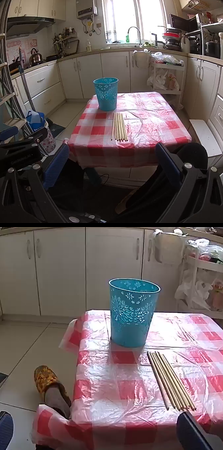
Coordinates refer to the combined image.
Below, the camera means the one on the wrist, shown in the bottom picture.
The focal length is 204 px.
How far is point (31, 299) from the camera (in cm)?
151.4
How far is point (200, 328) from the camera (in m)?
0.655
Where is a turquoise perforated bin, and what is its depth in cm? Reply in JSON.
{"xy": [134, 312], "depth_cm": 48.1}
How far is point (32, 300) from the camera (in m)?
1.517
